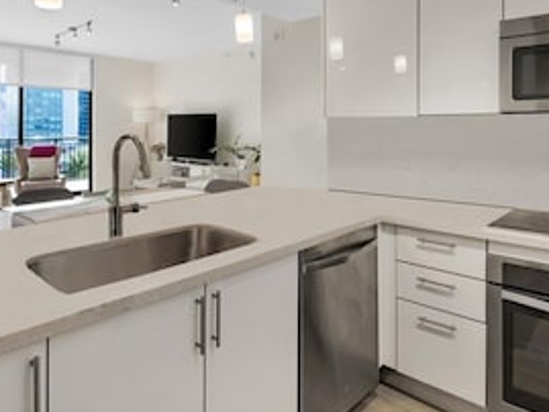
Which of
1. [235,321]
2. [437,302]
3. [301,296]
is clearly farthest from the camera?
[437,302]

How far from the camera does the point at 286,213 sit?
2.26 metres

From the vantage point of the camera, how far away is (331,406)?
6.56 feet

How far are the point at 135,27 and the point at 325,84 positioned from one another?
4115 millimetres

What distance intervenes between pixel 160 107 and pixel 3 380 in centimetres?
851

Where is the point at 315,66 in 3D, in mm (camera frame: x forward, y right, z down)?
(3681, 340, -1210)

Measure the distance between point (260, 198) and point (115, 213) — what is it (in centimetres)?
106

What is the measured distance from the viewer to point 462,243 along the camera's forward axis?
1994 mm

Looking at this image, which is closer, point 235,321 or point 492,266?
point 235,321

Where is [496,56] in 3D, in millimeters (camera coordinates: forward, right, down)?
(1961, 992, -687)

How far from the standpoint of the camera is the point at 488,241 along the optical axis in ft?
6.23

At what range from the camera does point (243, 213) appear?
2239 mm

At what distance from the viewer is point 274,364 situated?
5.56 ft

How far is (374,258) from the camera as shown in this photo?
86.8 inches

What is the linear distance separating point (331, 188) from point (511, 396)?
1.52m

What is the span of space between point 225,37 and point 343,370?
5316mm

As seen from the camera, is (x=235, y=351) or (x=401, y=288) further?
(x=401, y=288)

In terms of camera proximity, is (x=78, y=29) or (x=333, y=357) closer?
(x=333, y=357)

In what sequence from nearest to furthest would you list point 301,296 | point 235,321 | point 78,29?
point 235,321 < point 301,296 < point 78,29

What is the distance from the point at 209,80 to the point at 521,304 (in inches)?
274

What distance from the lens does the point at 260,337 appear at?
161cm

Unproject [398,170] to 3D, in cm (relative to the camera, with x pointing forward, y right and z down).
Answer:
(273, 74, -24)

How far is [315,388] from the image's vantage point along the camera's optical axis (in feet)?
6.23
